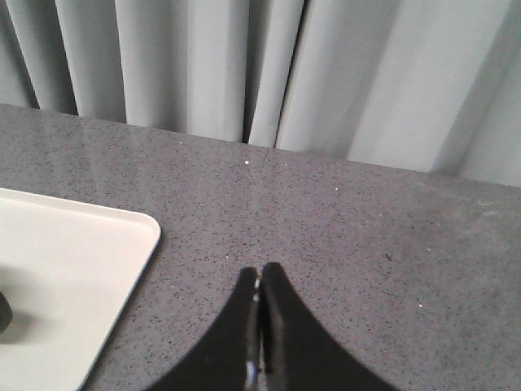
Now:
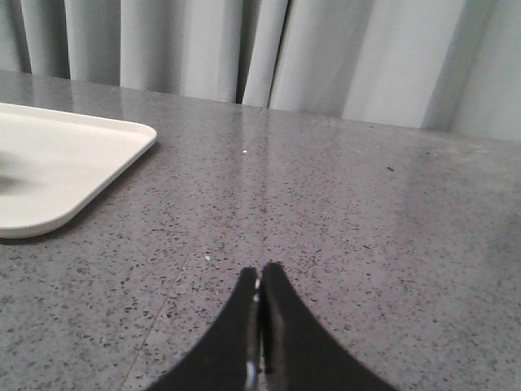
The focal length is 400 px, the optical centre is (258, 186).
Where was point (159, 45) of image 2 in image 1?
[163, 82]
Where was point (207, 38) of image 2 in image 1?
[212, 82]
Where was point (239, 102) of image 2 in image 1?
[246, 141]
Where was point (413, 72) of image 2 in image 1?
[427, 118]
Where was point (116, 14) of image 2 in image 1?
[117, 47]
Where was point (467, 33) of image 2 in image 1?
[488, 80]
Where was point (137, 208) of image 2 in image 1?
[142, 351]
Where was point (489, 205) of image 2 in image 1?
[479, 314]
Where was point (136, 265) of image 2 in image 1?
out of view
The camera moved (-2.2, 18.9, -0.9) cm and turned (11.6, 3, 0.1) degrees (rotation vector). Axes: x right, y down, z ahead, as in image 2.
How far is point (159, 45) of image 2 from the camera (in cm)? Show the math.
In image 1: (163, 82)
Lens distortion: small
With the camera's turn undone = (163, 82) rotated by (-11.6, -3, -0.1) degrees = (144, 165)
Shift in y = 165 - 45 = 120 px
Pixels from centre = 165 - 186 = -21 px
Depth = (focal length * move down - pixels from centre * move ahead) / shift = (400 * 18.9 - (-21) * (-0.9)) / 120 = (7560 - 18.9) / 120 = 7541.1 / 120 = 62.8 cm
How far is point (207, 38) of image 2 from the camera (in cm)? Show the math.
In image 1: (212, 82)
Lens distortion: small
With the camera's turn undone = (212, 82) rotated by (-11.6, -3, -0.1) degrees = (192, 165)
Shift in y = 165 - 38 = 127 px
Pixels from centre = 165 - 186 = -21 px
Depth = (focal length * move down - pixels from centre * move ahead) / shift = (400 * 18.9 - (-21) * (-0.9)) / 127 = (7560 - 18.9) / 127 = 7541.1 / 127 = 59.4 cm
